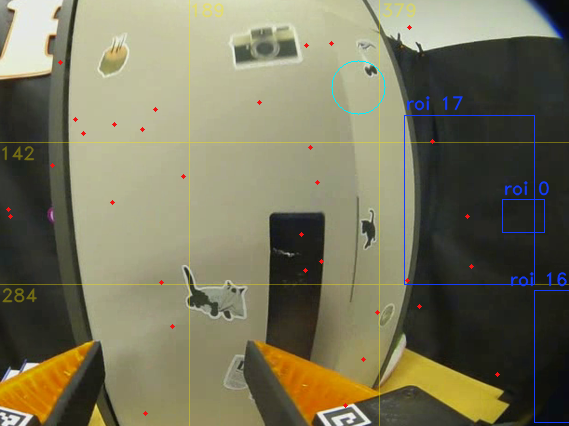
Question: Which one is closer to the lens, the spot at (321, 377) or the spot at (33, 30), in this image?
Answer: That's the spot at (321, 377).

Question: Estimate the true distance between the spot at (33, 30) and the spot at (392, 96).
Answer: 75.5 cm or so.

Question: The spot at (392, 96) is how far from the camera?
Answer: I'd estimate 41.3 cm.

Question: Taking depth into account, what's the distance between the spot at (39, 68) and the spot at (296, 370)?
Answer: They're about 71.9 cm apart.

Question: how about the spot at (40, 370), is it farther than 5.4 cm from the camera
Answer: yes

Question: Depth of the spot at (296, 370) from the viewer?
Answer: The depth is 11.8 cm.

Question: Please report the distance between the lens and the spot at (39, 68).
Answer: Estimated at 39.9 cm.

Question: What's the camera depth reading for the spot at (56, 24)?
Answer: I'd estimate 40.3 cm.

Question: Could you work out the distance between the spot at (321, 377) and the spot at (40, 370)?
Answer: Close to 12.1 cm.

